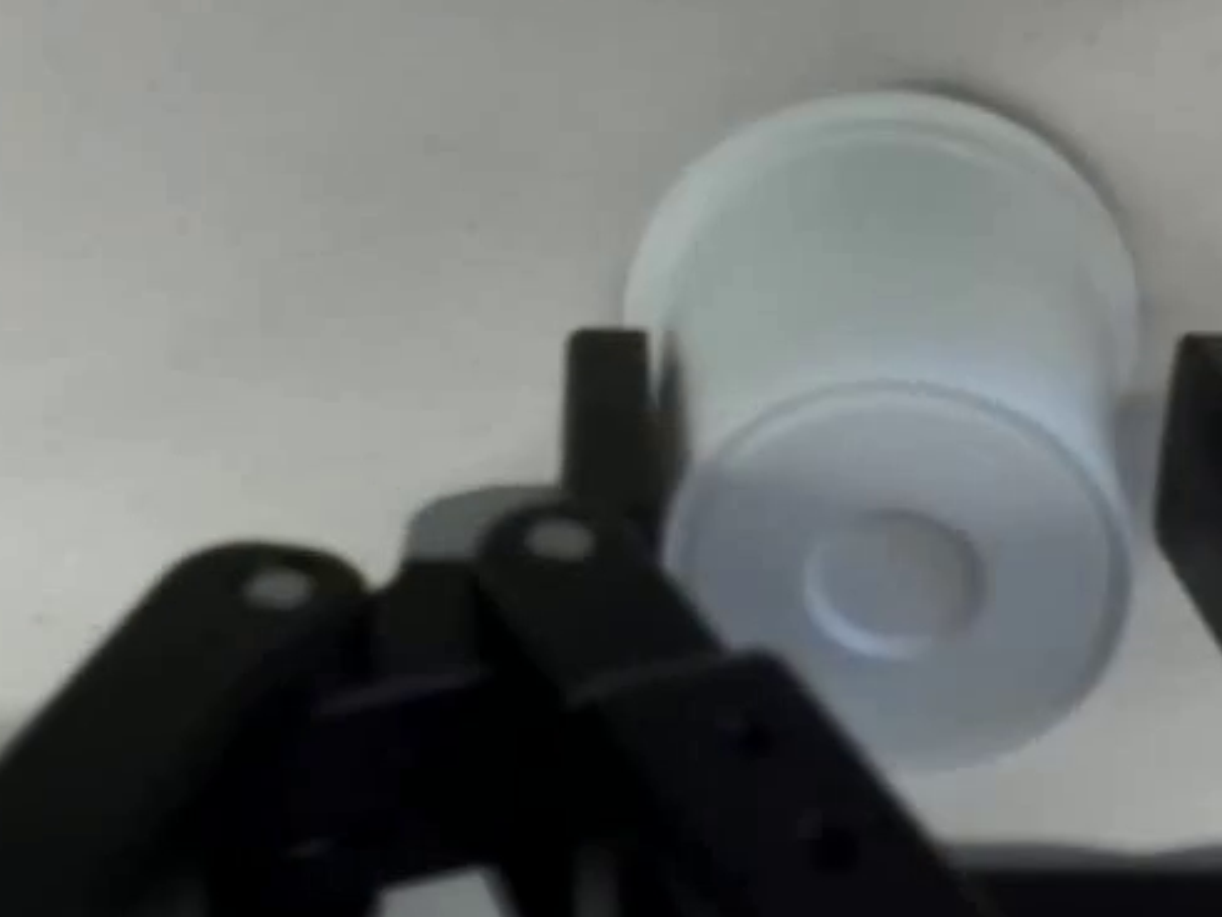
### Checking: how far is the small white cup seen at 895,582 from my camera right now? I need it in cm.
14 cm

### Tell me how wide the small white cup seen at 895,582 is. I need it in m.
0.04 m

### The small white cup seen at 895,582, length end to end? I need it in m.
0.06 m

